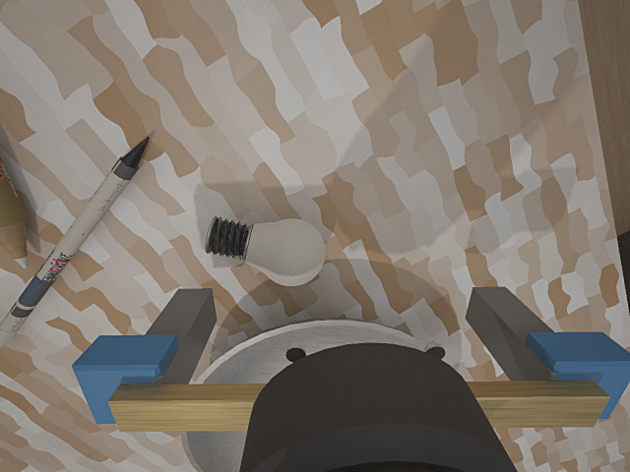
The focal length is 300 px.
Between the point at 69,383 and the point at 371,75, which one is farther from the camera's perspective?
the point at 69,383

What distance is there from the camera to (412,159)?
0.447 ft

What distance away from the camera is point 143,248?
5.64 inches

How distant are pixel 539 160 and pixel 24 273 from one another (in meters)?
0.253

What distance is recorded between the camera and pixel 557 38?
122 mm

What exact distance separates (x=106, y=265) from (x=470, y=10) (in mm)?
194

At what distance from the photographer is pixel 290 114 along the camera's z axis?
0.125 metres

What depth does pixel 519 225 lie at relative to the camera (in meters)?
0.153

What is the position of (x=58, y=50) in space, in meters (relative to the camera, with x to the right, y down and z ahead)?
(-0.096, -0.069, 0.111)

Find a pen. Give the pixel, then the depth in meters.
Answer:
(72, 240), 0.131 meters

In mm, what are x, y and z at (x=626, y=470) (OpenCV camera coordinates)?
(261, 197, 249)

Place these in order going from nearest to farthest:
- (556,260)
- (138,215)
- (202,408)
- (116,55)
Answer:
(202,408) → (116,55) → (138,215) → (556,260)

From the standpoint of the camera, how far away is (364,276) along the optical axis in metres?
0.158

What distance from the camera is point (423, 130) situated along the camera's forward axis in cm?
13.2

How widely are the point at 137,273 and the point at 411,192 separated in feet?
0.462

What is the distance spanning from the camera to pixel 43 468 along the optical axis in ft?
0.646

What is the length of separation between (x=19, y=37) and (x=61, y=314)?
4.88 inches

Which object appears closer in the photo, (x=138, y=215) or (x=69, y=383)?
(x=138, y=215)

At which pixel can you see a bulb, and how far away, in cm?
(271,248), 12.0 cm
